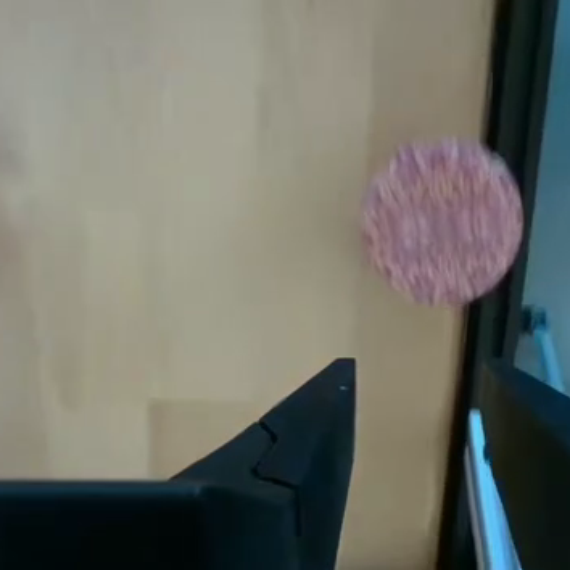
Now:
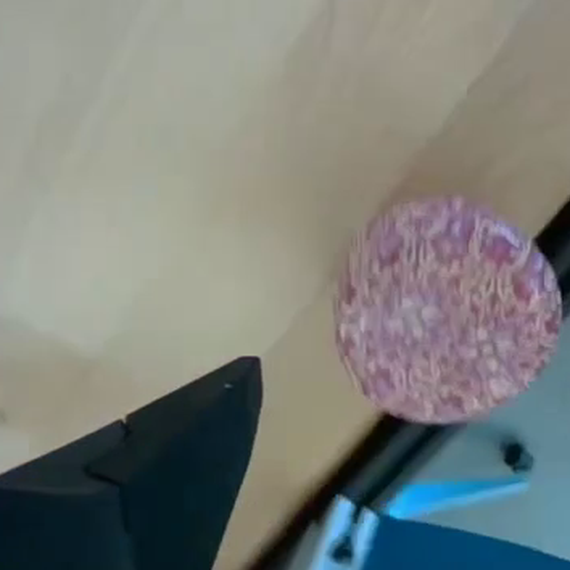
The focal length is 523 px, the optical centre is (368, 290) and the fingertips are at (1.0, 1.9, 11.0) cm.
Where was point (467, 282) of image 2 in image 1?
[433, 188]
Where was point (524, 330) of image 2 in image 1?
[489, 196]
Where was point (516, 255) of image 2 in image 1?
[449, 153]
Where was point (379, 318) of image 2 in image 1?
[395, 244]
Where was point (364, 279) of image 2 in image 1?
[372, 225]
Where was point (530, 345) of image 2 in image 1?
[500, 202]
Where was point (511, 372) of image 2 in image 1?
[500, 229]
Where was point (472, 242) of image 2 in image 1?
[418, 162]
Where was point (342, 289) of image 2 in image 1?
[363, 240]
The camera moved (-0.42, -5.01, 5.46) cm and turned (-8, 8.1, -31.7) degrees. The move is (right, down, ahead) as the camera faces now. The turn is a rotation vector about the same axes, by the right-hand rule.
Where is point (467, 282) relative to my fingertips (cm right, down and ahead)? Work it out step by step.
Match in image 1: (433, 188)
Lens distortion: small
Without the rotation = (433, 188) rotated by (8, -8.1, 31.7) degrees = (428, 146)
Shift in y = 146 - 282 = -136 px
Pixels from centre = 146 - 290 = -144 px
Depth = (focal length · move down - pixels from centre · move ahead) / shift = (523 · (-5.01) - (-144) · 5.46) / (-136) = (-2620.23 - (-786.24)) / (-136) = -1833.99 / (-136) = 13.5 cm
Right of the camera = (x - centre x) · depth / focal length = (467 - 368) · 13.5 / 523 = 2.6 cm
Down from the camera = (y - centre y) · depth / focal length = (282 - 290) · 13.5 / 523 = -0.2 cm
Offset = (right, down, depth) - fingertips = (2.6, -0.2, 13.5) - (1.0, 1.9, 11.0) = (1.6, -2.1, 2.5) cm
Would the fingertips close on that exact spot? no
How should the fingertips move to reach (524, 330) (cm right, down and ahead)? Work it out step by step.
Match in image 1: (489, 196)
Lens distortion: small
Without the rotation = (489, 196) rotated by (8, -8.1, 31.7) degrees = (469, 184)
Shift in y = 184 - 330 = -146 px
Pixels from centre = 184 - 290 = -106 px
Depth = (focal length · move down - pixels from centre · move ahead) / shift = (523 · (-5.01) - (-106) · 5.46) / (-146) = (-2620.23 - (-578.76)) / (-146) = -2041.47 / (-146) = 14.0 cm
Right of the camera = (x - centre x) · depth / focal length = (524 - 368) · 14.0 / 523 = 4.2 cm
Down from the camera = (y - centre y) · depth / focal length = (330 - 290) · 14.0 / 523 = 1.1 cm
Offset = (right, down, depth) - fingertips = (4.2, 1.1, 14.0) - (1.0, 1.9, 11.0) = (3.2, -0.8, 3.0) cm
Would the fingertips close on that exact spot? no
